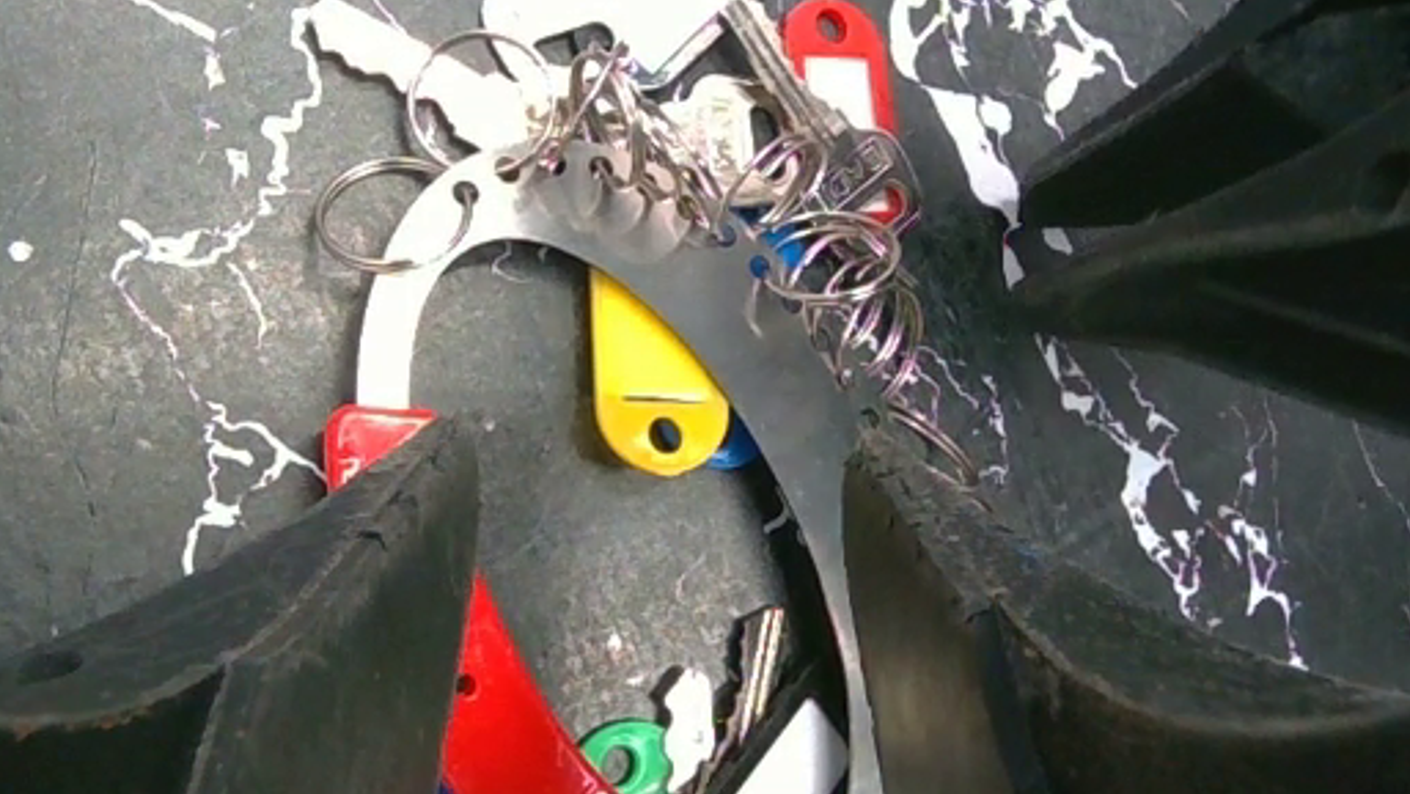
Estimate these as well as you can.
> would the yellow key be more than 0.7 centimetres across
yes
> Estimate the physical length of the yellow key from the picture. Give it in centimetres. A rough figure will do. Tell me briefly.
Probably 3 centimetres.
